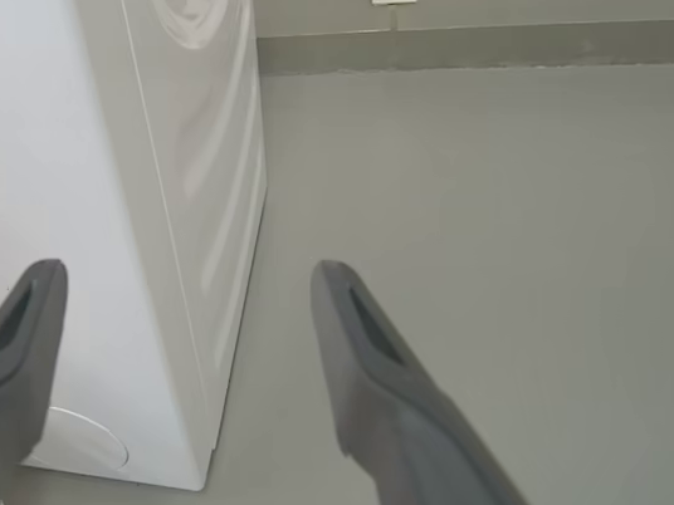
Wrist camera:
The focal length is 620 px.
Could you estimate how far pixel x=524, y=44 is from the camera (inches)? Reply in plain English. The distance between the lens and pixel x=524, y=44 is 39 in.
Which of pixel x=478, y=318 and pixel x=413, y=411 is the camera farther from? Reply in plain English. Out of pixel x=478, y=318 and pixel x=413, y=411, the one further from the camera is pixel x=478, y=318.
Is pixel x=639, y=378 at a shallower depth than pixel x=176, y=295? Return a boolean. False
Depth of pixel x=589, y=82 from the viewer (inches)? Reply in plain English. The camera sees pixel x=589, y=82 at a depth of 39 in.
